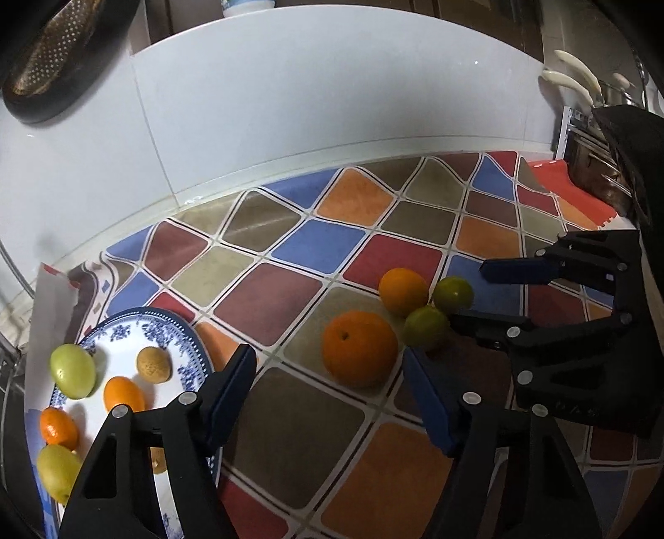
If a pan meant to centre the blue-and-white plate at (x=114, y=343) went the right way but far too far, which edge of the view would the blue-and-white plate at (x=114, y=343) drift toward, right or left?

right

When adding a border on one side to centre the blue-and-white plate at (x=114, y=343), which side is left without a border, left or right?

right

